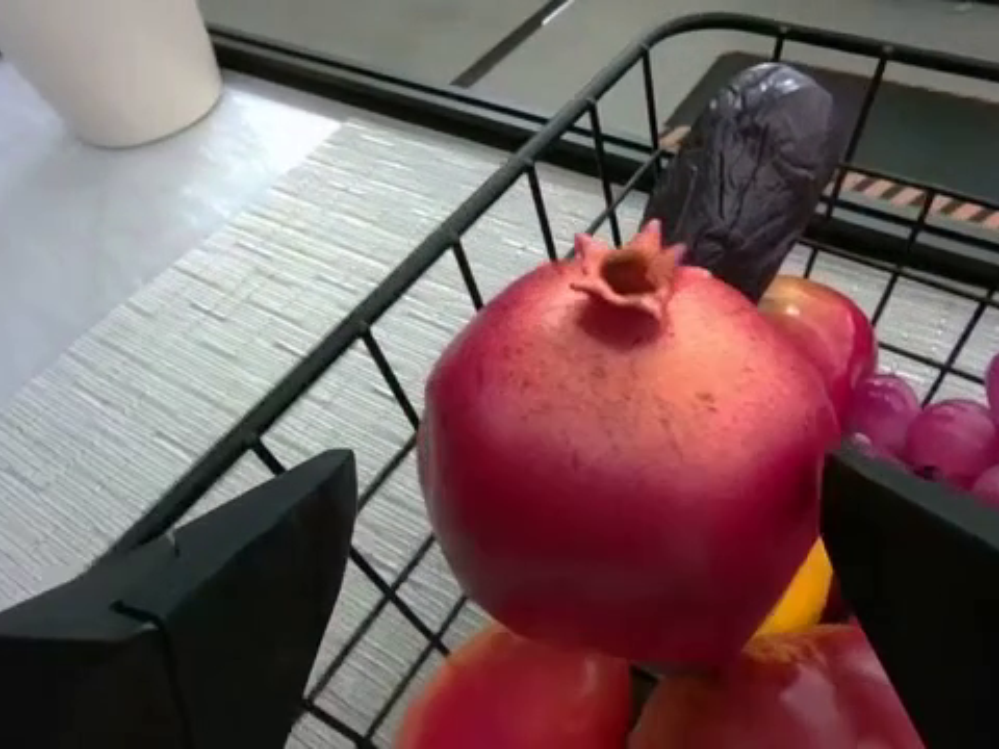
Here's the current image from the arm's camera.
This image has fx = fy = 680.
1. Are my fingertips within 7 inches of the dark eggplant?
Yes
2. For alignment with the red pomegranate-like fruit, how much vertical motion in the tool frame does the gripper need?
Up: 0.2 inches
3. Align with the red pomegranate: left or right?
Left
